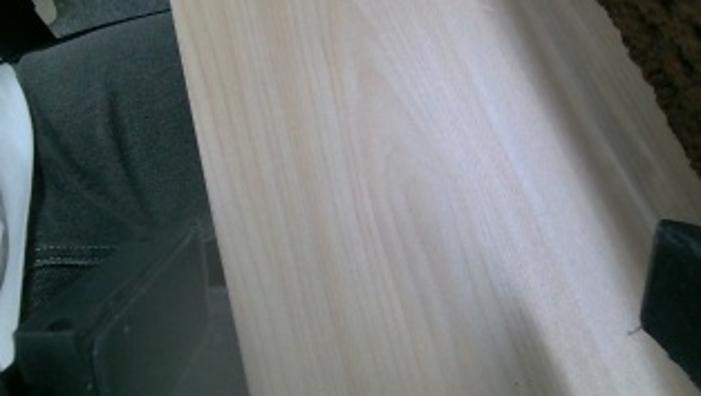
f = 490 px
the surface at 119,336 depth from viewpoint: 6.6 cm
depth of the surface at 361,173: 17.9 cm
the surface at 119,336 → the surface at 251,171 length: 12.6 cm
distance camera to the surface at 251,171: 18.8 cm
